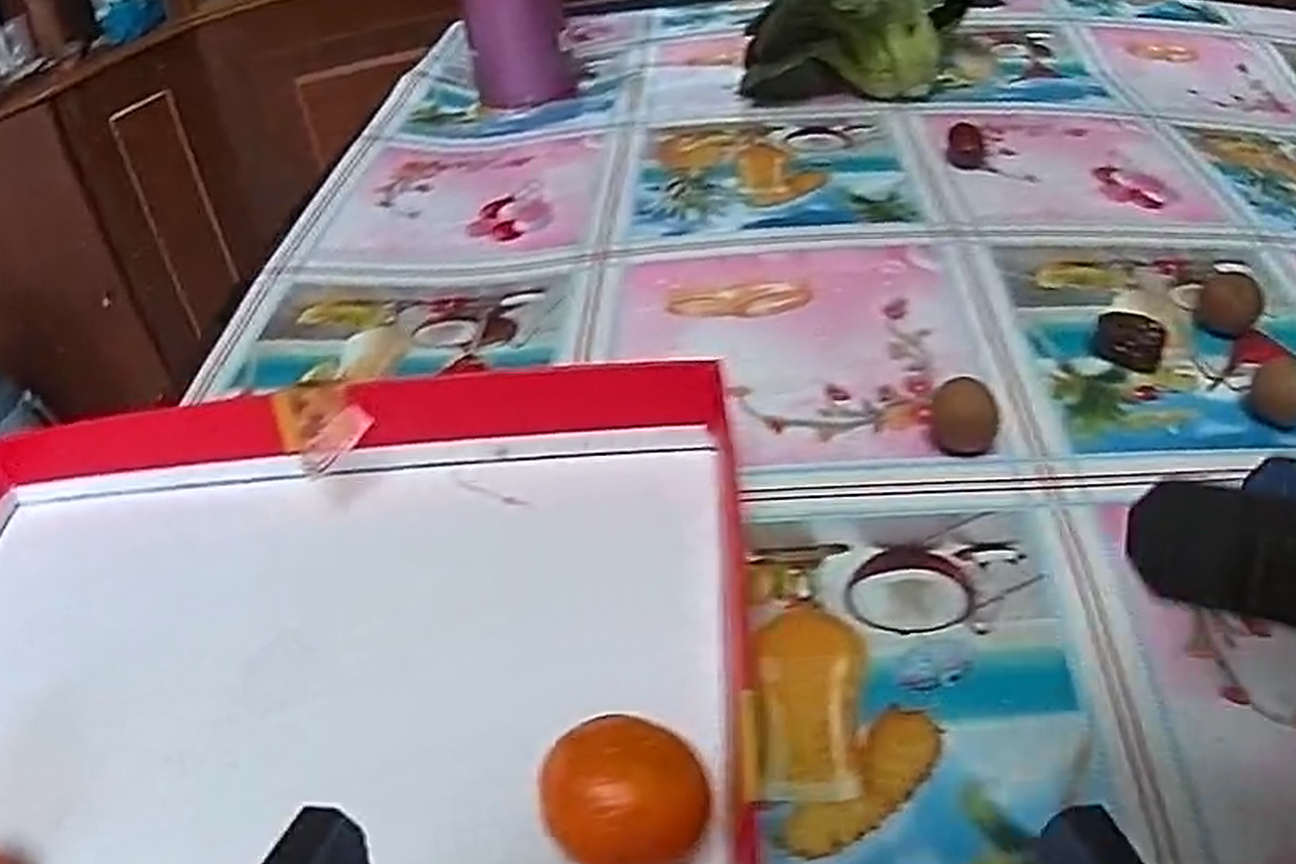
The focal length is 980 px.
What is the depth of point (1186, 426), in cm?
28.1
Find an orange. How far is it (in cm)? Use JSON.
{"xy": [624, 788], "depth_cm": 17.1}
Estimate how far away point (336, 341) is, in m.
0.346
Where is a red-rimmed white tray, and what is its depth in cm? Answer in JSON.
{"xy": [149, 638], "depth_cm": 23.9}
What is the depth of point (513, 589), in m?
0.242
